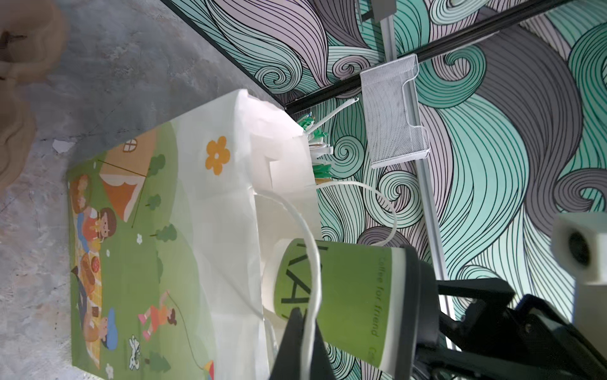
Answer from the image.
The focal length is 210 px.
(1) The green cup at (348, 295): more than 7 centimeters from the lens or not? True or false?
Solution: true
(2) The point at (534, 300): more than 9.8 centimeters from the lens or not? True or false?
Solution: true
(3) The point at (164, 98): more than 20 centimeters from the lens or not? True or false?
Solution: true
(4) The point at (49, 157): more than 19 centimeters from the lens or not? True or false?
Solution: true
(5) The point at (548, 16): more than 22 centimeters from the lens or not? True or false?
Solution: true
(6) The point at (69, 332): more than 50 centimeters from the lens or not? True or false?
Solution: false
